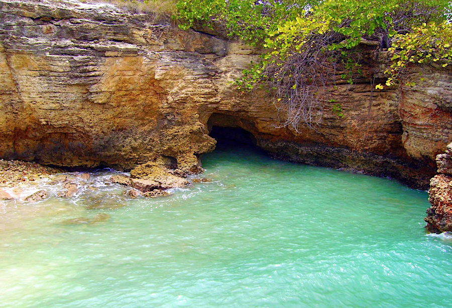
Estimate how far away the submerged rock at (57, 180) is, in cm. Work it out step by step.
Edges: (48, 183), (66, 177)
Physical size ≈ 41.2 cm
Apparent size = √((66 − 48)² + (183 − 177)²) = 19 px
Focal length ≈ 360 px
Distance from the camera = focal length × physical size / apparent size = 360 × 41.2 / 19 = 780.6 cm
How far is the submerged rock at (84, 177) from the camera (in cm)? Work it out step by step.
Edges: (76, 176), (89, 178)
Physical size ≈ 28.6 cm
Apparent size = √((89 − 76)² + (178 − 176)²) = 13 px
Distance from the camera = focal length × physical size / apparent size = 360 × 28.6 / 13 = 792.0 cm
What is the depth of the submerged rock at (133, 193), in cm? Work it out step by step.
Edges: (125, 193), (140, 193)
Physical size ≈ 30.8 cm
Apparent size = 140 − 125 = 15 px
Distance from the camera = focal length × physical size / apparent size = 360 × 30.8 / 15 = 739.2 cm
